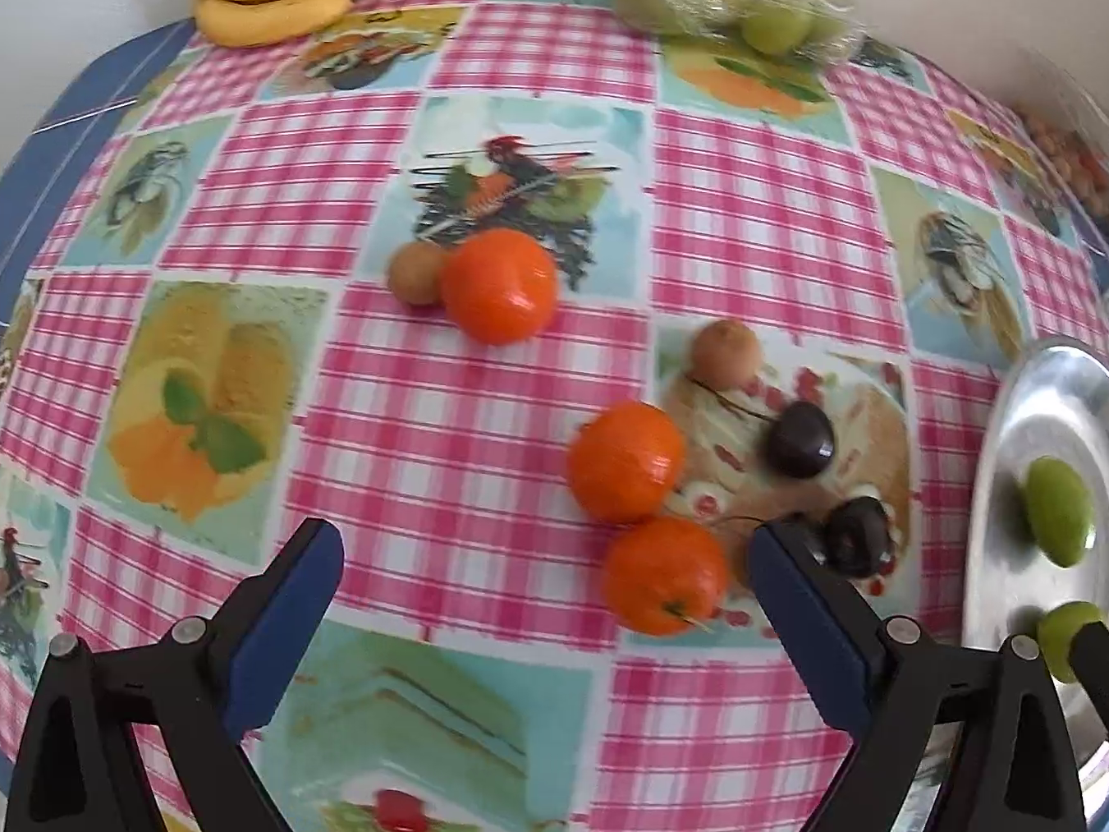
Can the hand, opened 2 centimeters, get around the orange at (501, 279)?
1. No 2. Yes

1

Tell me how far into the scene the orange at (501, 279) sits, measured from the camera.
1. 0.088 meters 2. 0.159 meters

2

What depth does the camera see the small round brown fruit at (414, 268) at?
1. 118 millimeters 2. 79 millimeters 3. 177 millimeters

3

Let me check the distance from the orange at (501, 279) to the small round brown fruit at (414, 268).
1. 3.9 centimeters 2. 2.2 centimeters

1

